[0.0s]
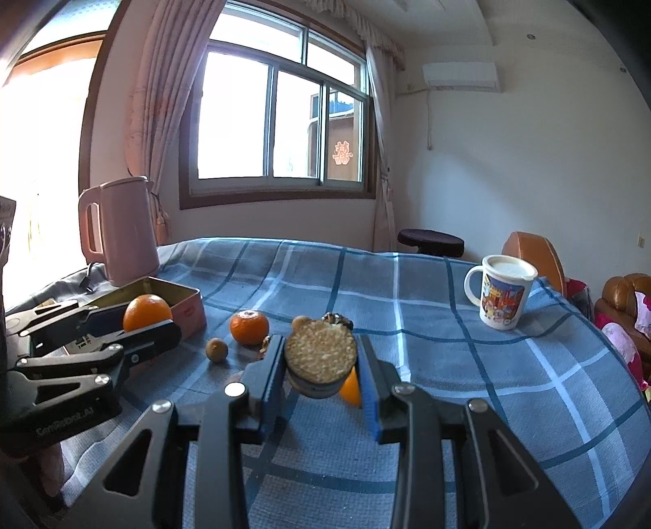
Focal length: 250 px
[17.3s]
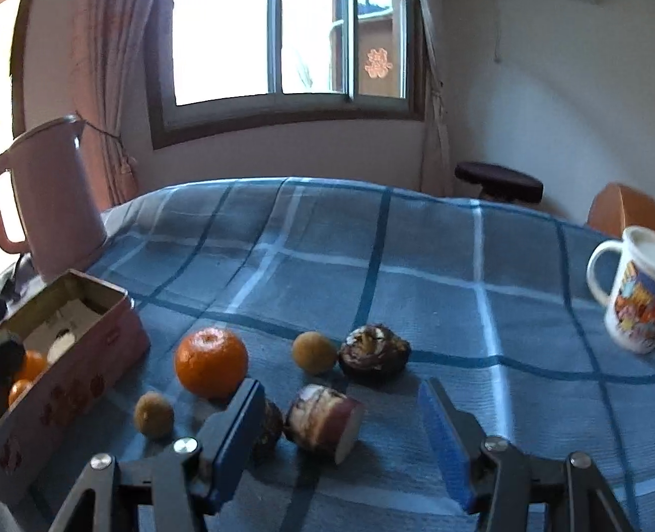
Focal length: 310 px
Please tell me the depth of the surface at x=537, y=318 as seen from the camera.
22.6 centimeters.
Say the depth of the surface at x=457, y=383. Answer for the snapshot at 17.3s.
17.4 centimeters.
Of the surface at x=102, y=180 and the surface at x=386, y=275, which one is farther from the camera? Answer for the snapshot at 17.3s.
The surface at x=102, y=180.
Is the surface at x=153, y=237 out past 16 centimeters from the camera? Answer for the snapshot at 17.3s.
Yes.
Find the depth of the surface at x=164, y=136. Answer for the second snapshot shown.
99.5 centimeters.
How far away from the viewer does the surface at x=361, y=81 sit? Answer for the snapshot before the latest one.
194.9 centimeters.
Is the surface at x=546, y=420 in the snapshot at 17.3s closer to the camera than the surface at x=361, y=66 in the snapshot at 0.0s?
Yes.
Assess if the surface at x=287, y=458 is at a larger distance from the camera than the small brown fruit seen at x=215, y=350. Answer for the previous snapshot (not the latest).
No.
